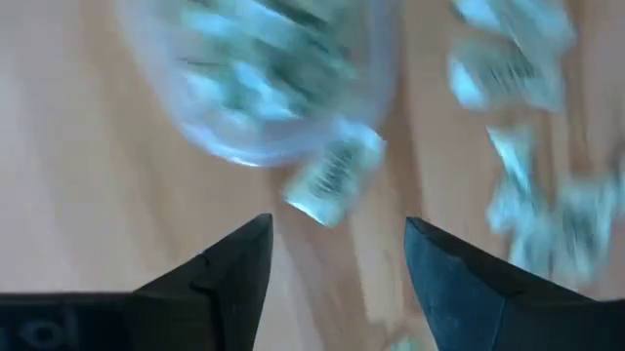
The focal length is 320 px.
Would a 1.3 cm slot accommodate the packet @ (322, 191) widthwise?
No.
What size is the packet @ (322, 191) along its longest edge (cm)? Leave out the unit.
6.0
